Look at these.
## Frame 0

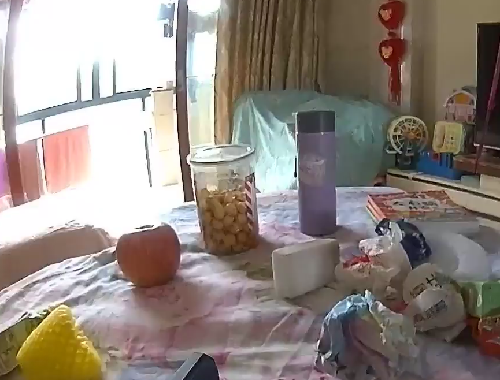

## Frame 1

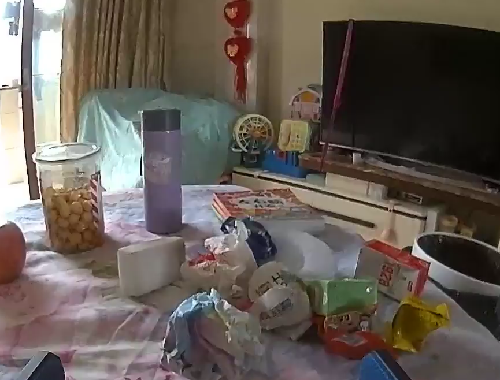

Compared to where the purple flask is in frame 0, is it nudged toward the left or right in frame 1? left
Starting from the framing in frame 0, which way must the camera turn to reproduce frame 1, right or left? right
